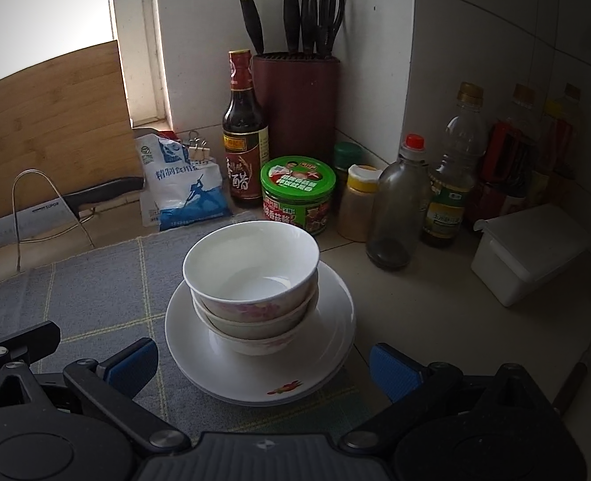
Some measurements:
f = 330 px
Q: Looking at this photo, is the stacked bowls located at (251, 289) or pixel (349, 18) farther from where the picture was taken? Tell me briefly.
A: It's pixel (349, 18).
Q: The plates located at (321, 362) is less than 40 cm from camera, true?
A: Yes.
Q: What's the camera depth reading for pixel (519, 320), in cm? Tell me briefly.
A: It's about 35.3 cm away.
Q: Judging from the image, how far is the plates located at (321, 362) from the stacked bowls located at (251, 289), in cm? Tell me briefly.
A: Somewhere around 9.0 cm.
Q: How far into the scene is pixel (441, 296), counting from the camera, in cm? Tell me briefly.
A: About 38.4 cm from the camera.
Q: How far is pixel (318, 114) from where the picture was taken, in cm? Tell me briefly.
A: Estimated at 47.7 cm.
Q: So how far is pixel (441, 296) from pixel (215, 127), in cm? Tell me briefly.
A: Close to 43.7 cm.
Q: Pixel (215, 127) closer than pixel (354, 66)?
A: No.
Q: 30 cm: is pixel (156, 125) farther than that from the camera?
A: Yes.
